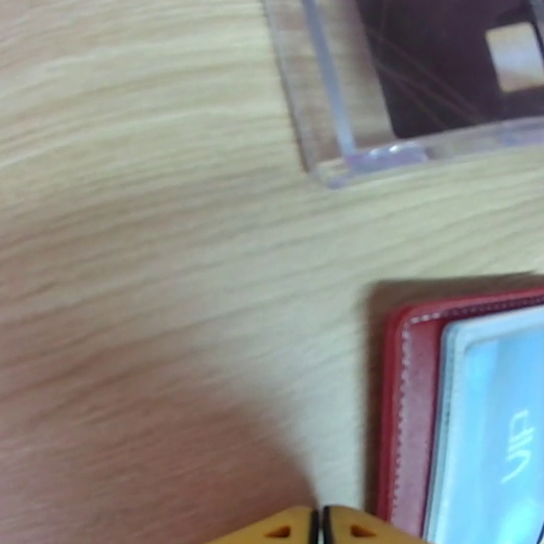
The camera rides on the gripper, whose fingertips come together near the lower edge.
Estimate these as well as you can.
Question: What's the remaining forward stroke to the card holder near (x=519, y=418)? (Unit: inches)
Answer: 0.8 inches.

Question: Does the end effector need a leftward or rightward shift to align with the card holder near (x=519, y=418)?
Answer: Right.

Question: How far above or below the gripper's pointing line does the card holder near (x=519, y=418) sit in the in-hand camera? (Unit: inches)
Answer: Up 0.4 inches.

